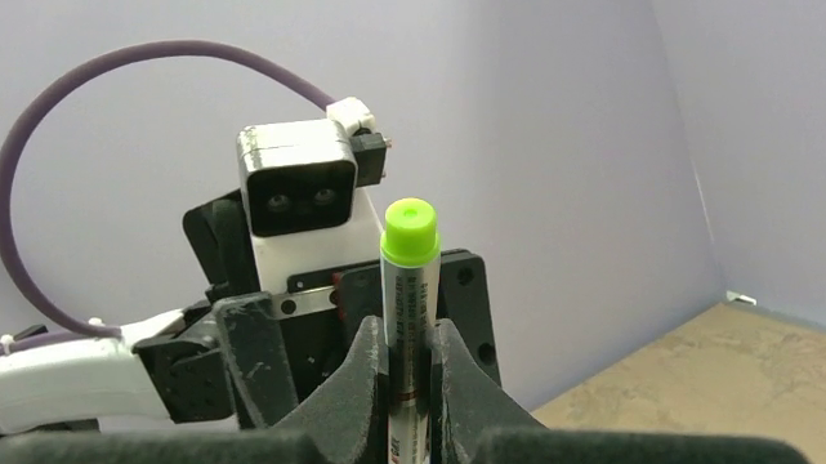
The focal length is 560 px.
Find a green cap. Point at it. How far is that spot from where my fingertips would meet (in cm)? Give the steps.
Where the fingertips would meet: at (410, 370), depth: about 14.8 cm
Green cap: at (409, 240), depth: about 9.9 cm
Ahead = object depth - fingertip depth = 9.9 - 14.8 = -4.9 cm
Right of the fingertips: about 0.0 cm
Down from the fingertips: about -3.2 cm
Total distance = sqrt(ahead^2 + right^2 + down^2) = sqrt((-4.9)^2 + 0.0^2 + (-3.2)^2) = 5.9 cm
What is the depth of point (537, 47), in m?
0.764
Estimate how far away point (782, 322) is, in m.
0.777
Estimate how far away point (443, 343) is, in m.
0.124
